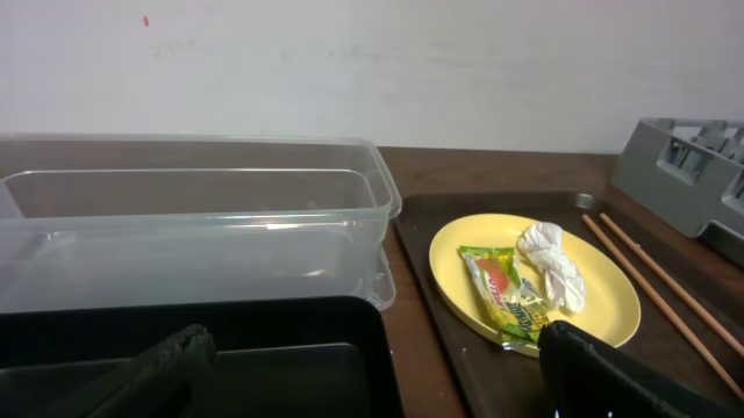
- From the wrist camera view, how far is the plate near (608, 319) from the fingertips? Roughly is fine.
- 31 centimeters
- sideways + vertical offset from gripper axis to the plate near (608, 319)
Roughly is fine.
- 20 centimeters to the right, 15 centimeters down
